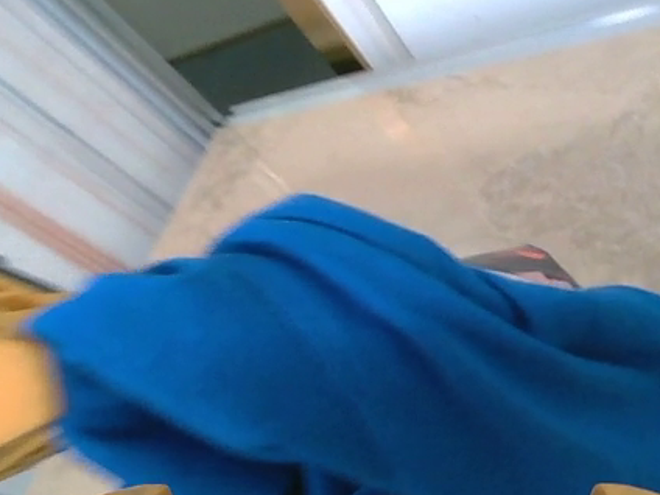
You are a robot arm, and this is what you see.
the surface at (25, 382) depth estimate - 12cm
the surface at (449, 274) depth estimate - 12cm
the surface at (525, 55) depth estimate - 55cm
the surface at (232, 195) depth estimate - 73cm
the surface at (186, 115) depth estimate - 87cm
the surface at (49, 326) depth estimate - 12cm
